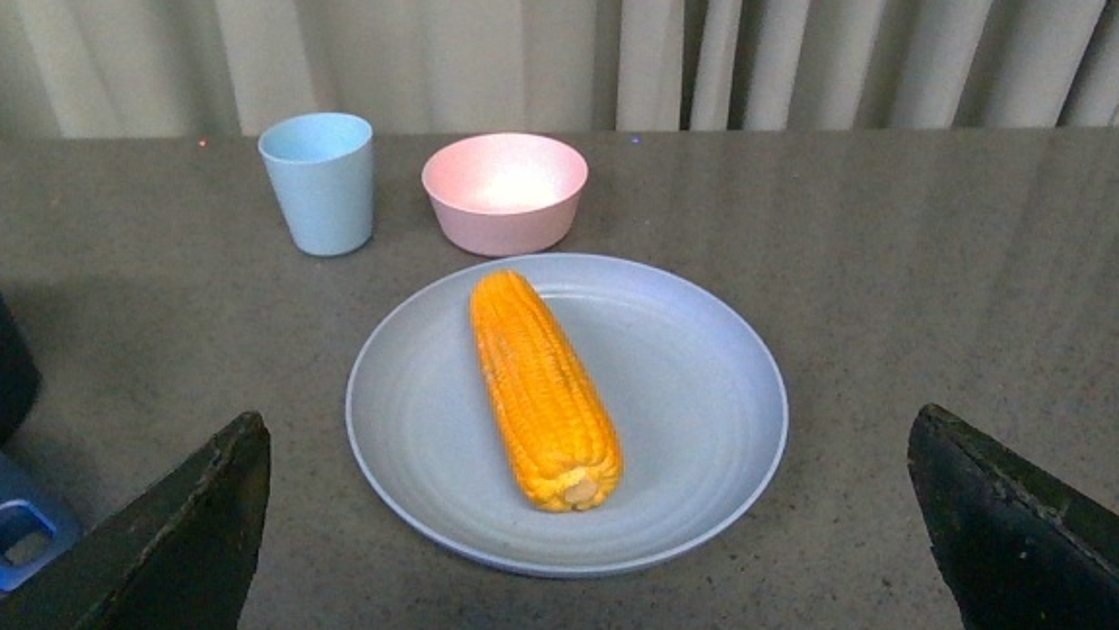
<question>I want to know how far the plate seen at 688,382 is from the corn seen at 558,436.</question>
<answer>It comes to 117mm.</answer>
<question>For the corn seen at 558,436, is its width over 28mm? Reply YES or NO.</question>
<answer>YES</answer>
